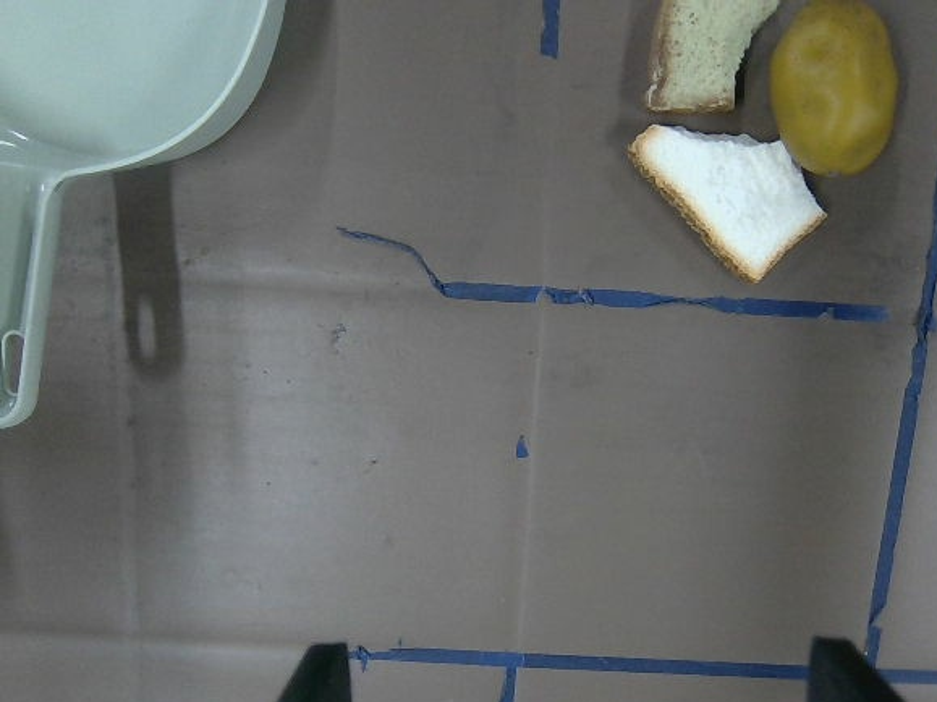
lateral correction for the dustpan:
left
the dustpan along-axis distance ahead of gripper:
29 centimetres
